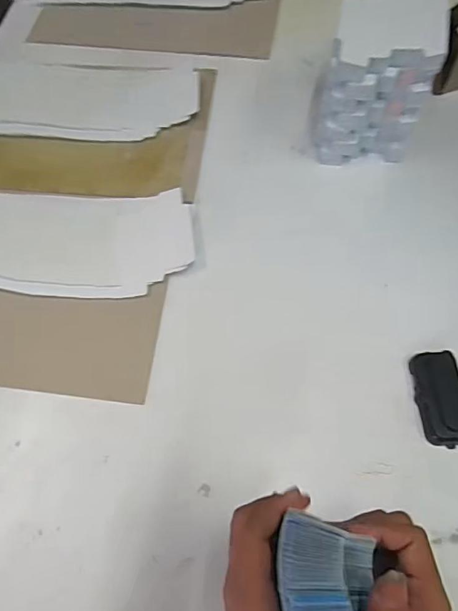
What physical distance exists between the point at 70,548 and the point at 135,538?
2.84 inches

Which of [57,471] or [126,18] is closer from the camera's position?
[57,471]

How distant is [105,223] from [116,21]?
0.457m

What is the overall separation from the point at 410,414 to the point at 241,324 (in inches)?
8.71

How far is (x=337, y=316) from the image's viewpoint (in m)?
0.588

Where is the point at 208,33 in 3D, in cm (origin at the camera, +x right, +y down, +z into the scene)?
(-3.9, -46.5, 82.4)

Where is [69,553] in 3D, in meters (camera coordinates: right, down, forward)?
(-0.172, 0.268, 0.462)

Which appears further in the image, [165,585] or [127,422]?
[127,422]

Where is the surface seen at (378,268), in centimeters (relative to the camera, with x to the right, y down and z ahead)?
(19.3, -4.6, 62.3)

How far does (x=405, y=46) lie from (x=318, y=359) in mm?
378

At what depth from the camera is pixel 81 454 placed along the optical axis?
0.503 meters

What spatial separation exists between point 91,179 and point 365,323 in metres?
0.447

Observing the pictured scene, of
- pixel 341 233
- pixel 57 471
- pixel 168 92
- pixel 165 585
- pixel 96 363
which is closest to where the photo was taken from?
pixel 165 585

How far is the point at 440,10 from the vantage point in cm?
59.0

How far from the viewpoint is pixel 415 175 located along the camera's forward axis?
70.5 centimetres

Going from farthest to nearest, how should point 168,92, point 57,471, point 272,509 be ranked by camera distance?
point 168,92 → point 57,471 → point 272,509

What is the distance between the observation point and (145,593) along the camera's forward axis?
44.3 centimetres

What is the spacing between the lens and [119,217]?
638 mm

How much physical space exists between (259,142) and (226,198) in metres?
0.119

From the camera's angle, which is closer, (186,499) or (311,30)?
(186,499)

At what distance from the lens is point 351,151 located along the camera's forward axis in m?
0.701

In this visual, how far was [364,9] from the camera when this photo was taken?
23.47 inches

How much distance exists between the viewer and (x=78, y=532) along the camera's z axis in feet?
1.545
